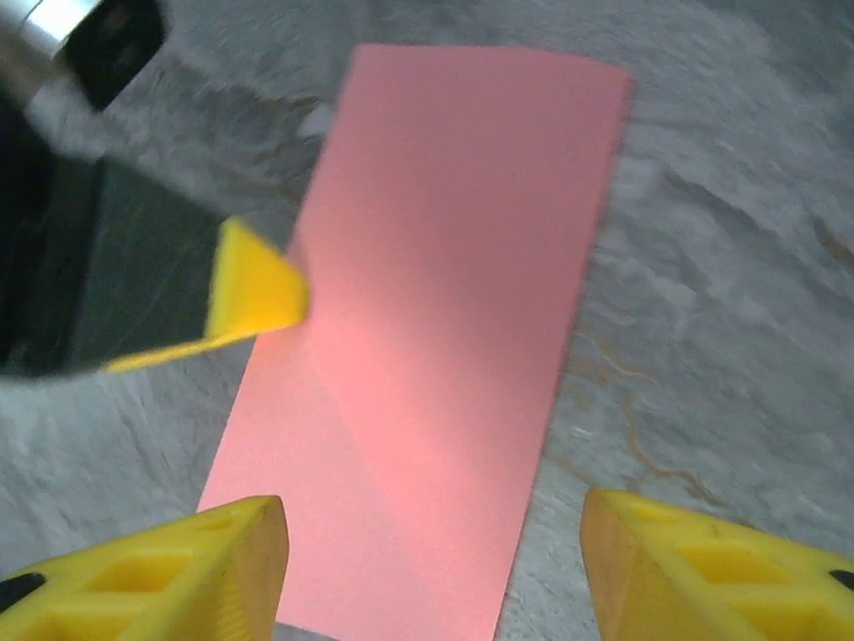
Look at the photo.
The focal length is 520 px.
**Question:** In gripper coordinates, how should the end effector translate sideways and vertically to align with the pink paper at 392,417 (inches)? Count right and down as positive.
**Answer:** (-0.5, 1.2)

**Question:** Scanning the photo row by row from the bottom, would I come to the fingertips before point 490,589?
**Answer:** no

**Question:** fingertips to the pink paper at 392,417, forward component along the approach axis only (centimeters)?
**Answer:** 7.2

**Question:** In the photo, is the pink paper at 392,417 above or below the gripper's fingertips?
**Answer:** above

